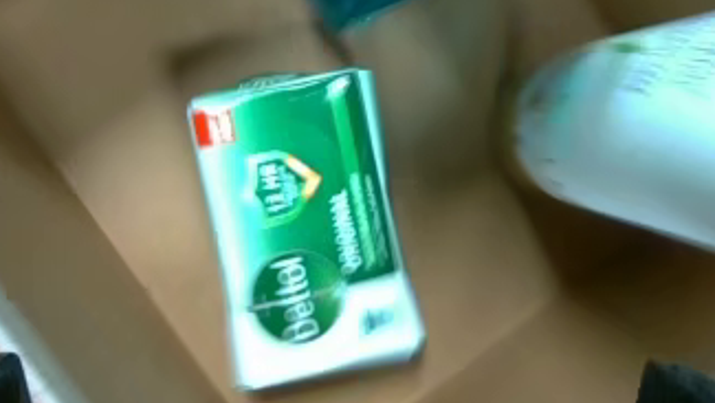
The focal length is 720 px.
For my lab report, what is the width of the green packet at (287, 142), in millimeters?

52 mm

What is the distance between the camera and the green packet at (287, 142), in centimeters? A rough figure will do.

21 cm

